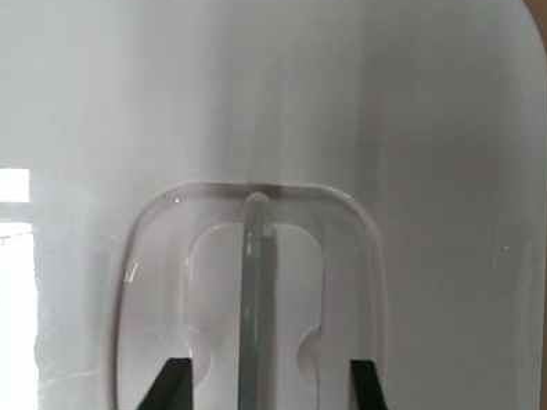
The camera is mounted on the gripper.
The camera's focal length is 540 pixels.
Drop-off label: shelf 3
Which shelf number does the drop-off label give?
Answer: The label gives shelf 3.
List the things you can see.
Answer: clear plastic tray, grey-green rod, black gripper tips
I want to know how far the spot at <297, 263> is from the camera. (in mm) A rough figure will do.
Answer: 198
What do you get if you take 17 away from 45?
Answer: 28
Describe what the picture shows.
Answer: A clear, rounded plastic tray or cover lies on a shiny white surface with a grey-green rod running along its middle, and two black gripper tips show at the bottom edge.
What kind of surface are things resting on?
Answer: a shiny white surface
